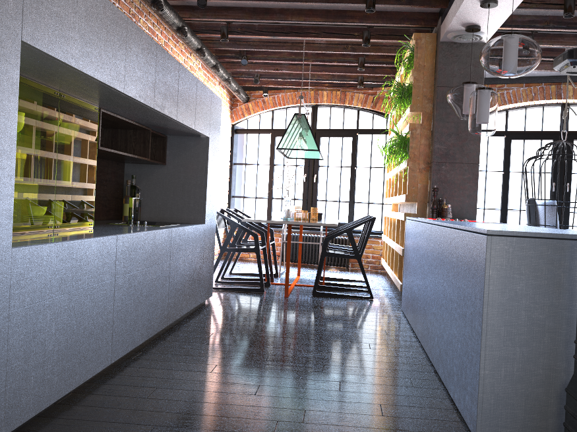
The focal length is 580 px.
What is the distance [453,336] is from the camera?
282cm

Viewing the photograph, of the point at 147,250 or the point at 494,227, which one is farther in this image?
the point at 147,250

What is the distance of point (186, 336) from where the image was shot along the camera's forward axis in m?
3.86

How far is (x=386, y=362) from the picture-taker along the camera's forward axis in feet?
11.2

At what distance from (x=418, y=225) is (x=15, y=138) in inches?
118

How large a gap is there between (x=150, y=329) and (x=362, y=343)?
1.37 m

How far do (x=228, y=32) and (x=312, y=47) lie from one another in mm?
1018

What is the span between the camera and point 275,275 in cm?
712

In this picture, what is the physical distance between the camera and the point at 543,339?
2243mm

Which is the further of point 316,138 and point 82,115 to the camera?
point 316,138

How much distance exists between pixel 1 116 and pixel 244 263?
6678 mm

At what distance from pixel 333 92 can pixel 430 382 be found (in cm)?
614

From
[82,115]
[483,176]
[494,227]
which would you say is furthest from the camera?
[483,176]

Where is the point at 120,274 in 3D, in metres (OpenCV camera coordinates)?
(-0.87, 0.31, 3.05)

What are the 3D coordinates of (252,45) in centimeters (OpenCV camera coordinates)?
(-40, -191, 651)

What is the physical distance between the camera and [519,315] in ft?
7.38

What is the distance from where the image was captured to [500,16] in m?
4.40

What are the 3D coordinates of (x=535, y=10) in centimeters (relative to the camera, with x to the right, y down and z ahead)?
(204, -170, 477)

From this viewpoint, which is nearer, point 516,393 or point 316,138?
point 516,393

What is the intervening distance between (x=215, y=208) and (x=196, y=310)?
0.95 meters

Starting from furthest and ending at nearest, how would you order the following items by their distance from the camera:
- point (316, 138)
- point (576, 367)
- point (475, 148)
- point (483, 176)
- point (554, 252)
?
1. point (483, 176)
2. point (316, 138)
3. point (475, 148)
4. point (554, 252)
5. point (576, 367)

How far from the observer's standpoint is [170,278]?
3950mm

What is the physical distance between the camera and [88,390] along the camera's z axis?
272cm
